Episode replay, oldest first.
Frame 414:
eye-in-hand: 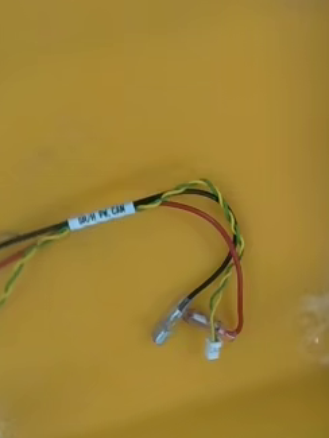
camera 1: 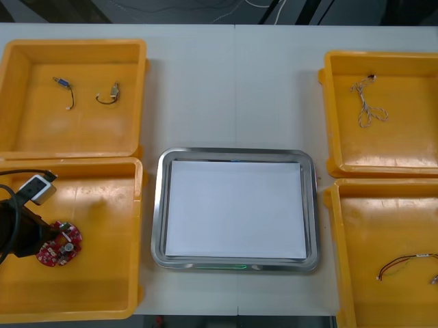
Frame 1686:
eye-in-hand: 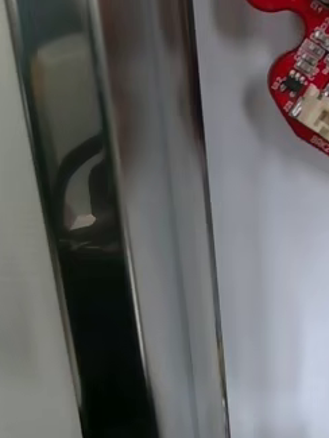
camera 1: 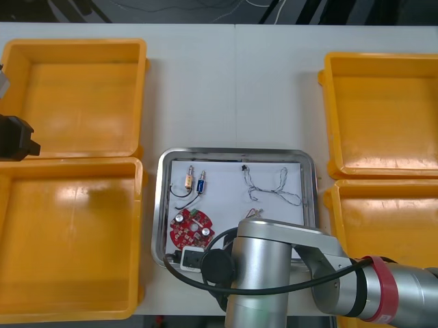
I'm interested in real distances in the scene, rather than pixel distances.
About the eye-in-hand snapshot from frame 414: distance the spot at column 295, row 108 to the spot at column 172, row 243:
6.8 centimeters.
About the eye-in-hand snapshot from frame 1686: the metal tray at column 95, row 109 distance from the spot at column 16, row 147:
3.9 centimeters.
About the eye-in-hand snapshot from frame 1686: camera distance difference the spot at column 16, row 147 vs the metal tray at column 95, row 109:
3.4 centimeters.
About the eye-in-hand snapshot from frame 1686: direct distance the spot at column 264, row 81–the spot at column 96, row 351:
5.4 centimeters.
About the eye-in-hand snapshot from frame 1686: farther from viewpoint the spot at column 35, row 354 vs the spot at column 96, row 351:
The spot at column 35, row 354.
